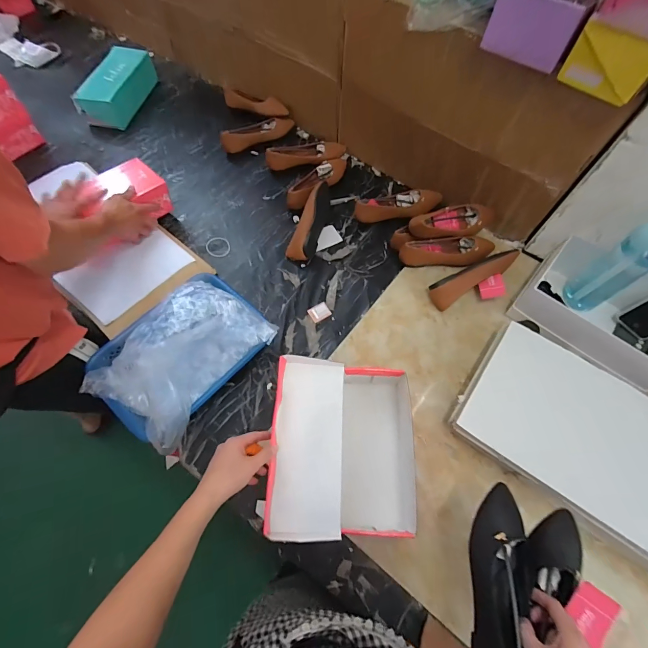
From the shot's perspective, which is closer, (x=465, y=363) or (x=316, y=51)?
(x=465, y=363)

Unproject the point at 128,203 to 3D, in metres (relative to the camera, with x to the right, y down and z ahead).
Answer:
(-0.438, -0.269, 0.767)

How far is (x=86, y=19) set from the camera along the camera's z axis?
1344mm

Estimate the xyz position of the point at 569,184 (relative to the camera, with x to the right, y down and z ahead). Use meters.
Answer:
(0.523, -0.298, 0.732)

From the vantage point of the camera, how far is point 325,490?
55.3 centimetres

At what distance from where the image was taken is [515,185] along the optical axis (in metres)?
0.81

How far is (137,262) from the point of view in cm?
84.1

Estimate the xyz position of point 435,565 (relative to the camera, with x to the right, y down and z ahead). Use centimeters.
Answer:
(19.6, 42.4, 60.0)

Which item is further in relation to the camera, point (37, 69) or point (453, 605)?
point (37, 69)

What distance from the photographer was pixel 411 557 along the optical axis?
598 millimetres

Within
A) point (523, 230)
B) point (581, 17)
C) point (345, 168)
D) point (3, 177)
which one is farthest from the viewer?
point (345, 168)

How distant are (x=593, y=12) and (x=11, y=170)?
835 millimetres

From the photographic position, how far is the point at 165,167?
1.04 meters

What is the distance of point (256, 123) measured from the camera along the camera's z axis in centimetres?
107.5

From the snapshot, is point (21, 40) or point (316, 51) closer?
point (316, 51)

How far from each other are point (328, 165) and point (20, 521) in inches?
68.26

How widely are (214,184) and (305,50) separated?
42.6 cm

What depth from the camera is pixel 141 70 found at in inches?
44.38

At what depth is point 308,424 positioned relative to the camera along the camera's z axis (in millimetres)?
582

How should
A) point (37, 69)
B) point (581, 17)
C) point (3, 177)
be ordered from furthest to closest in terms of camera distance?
point (37, 69) > point (581, 17) > point (3, 177)

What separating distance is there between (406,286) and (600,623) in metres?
0.65

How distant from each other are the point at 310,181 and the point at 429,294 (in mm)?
468

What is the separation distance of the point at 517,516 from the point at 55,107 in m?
1.68
